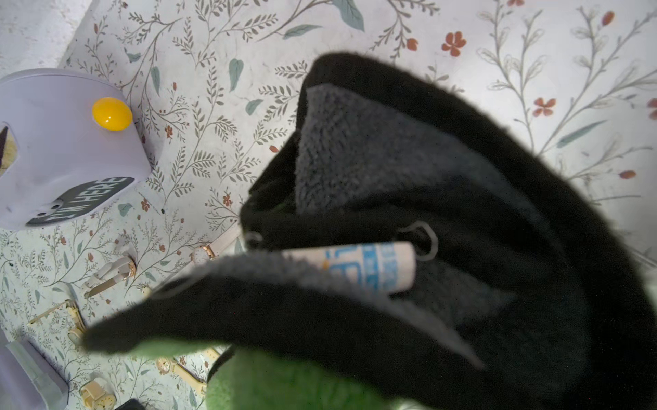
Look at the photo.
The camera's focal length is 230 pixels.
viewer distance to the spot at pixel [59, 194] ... 9 inches
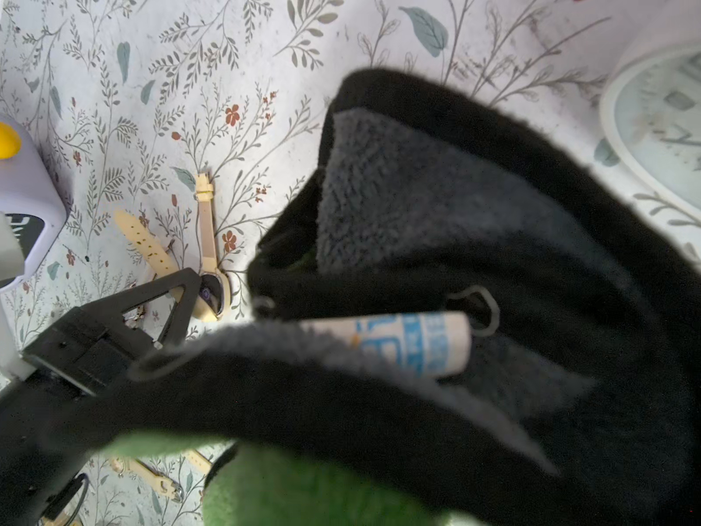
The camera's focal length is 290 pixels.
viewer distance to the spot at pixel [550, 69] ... 6 inches
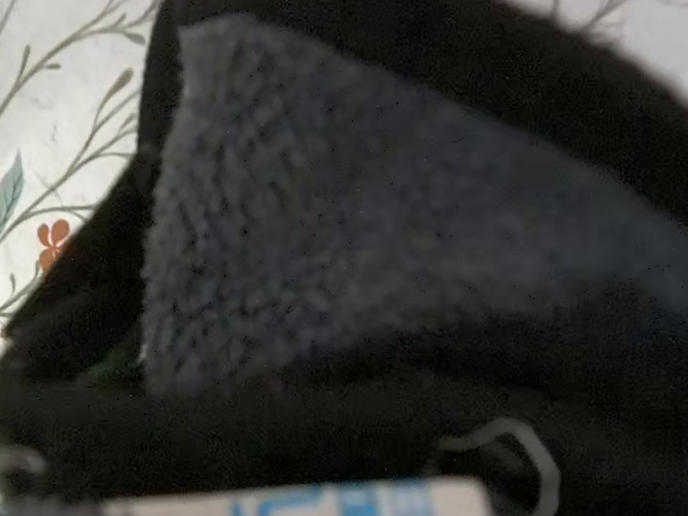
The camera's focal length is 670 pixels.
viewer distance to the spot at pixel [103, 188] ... 8 inches
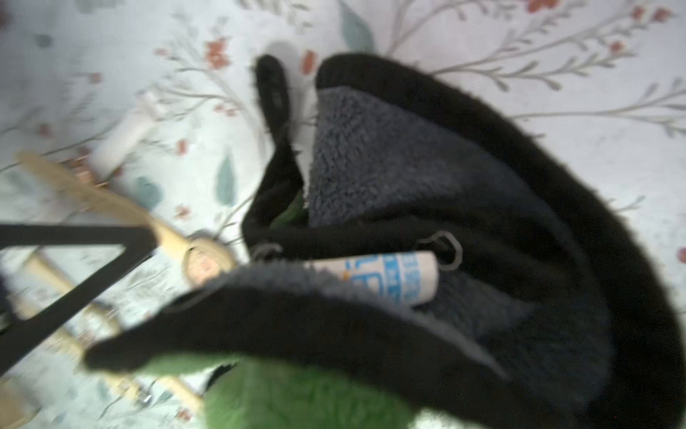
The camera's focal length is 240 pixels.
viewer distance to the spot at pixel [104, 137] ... 6 inches
